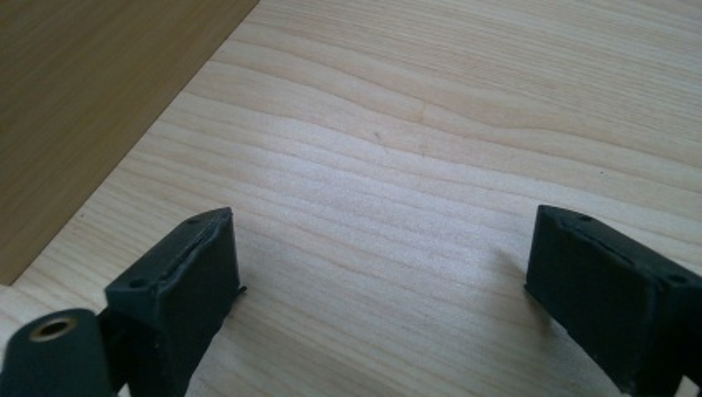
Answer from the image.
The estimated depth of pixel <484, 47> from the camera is 0.147 metres.
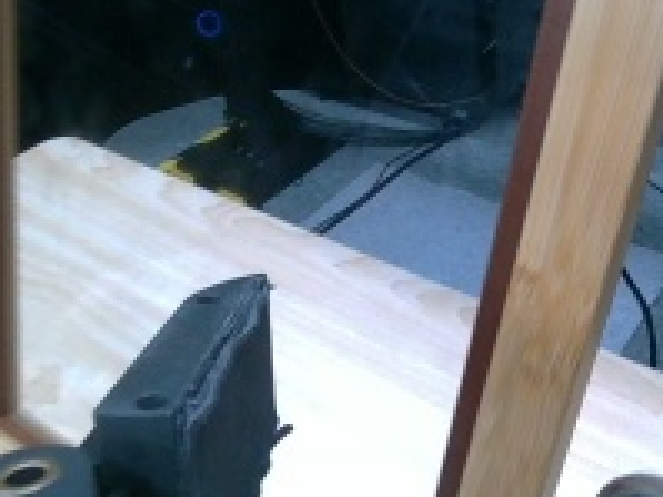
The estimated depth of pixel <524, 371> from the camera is 0.143 metres.
